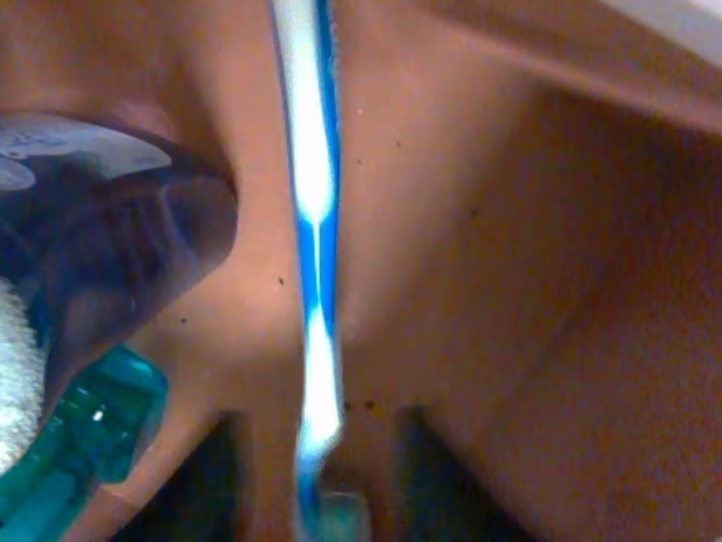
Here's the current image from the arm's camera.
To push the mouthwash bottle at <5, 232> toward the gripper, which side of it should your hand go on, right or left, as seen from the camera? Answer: left
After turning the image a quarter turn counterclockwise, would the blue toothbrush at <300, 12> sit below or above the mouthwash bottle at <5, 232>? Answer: above
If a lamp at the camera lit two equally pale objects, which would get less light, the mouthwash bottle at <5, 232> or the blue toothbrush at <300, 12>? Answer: the blue toothbrush
